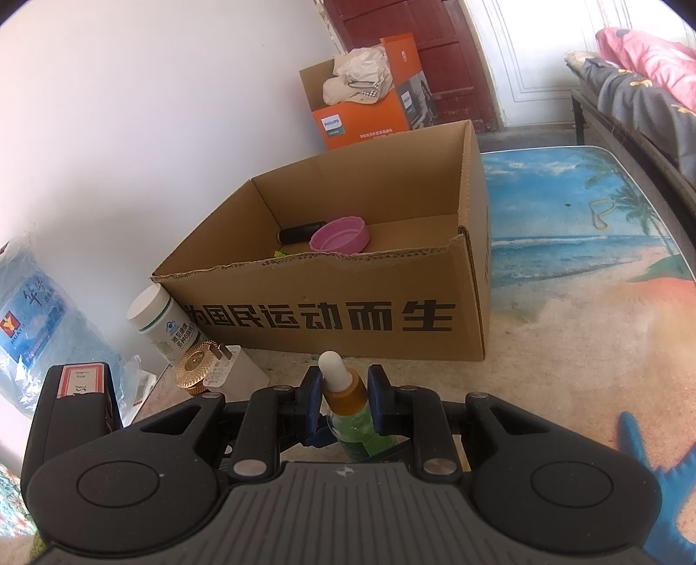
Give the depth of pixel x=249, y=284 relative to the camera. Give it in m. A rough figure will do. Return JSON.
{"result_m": 0.23}

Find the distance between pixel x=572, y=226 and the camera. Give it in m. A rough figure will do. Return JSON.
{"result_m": 0.27}

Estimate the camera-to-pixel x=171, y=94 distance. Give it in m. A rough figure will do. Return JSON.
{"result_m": 0.79}

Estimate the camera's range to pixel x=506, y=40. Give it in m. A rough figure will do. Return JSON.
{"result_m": 1.21}

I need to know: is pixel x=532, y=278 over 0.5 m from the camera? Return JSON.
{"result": false}

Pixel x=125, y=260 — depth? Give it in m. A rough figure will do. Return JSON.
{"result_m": 0.73}

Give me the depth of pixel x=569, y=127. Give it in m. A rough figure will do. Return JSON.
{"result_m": 1.36}

